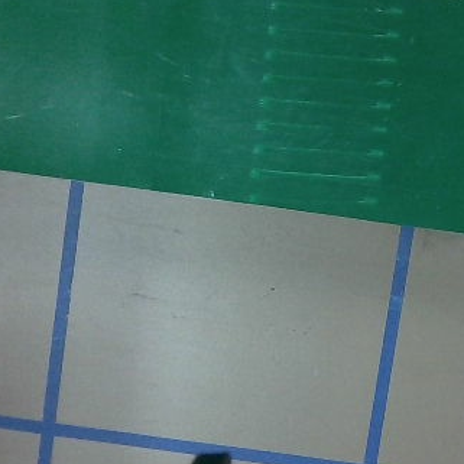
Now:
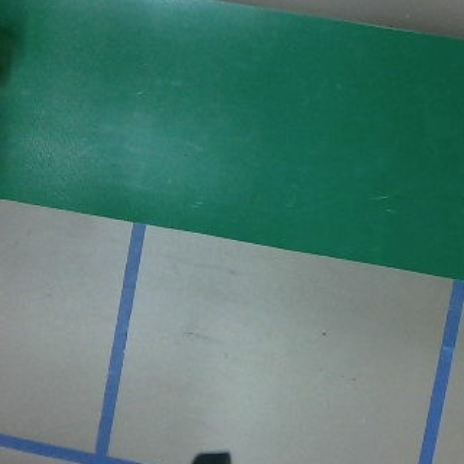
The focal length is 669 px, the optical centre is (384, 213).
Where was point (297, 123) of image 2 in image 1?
[236, 73]
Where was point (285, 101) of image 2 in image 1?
[223, 51]
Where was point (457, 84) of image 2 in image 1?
[397, 30]
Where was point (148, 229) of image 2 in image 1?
[87, 189]
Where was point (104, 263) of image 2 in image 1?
[42, 227]
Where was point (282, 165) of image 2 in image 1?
[223, 116]
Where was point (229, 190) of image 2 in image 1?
[169, 143]
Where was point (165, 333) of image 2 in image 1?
[110, 295]
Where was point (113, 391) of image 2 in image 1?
[58, 356]
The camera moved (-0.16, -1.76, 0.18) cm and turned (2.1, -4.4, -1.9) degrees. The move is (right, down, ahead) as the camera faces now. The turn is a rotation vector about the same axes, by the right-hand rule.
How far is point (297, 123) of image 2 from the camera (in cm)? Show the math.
Same point in image 1: (236, 73)
Lens distortion: small
With the camera's turn undone = (236, 73) rotated by (-2.1, 4.4, 1.9) degrees = (294, 96)
Parallax in y = 96 - 123 = -27 px
Pixels from centre = 96 - 213 = -117 px
Depth = (focal length × move down - pixels from centre × move ahead) / parallax = (669 × (-1.76) - (-117) × 0.18) / (-27) = (-1177.44 - (-21.06)) / (-27) = -1156.38 / (-27) = 42.8 cm
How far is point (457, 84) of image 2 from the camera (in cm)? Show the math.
Same point in image 1: (397, 30)
Lens distortion: small
With the camera's turn undone = (397, 30) rotated by (-2.1, 4.4, 1.9) degrees = (454, 57)
Parallax in y = 57 - 84 = -27 px
Pixels from centre = 57 - 213 = -156 px
Depth = (focal length × move down - pixels from centre × move ahead) / parallax = (669 × (-1.76) - (-156) × 0.18) / (-27) = (-1177.44 - (-28.08)) / (-27) = -1149.36 / (-27) = 42.6 cm
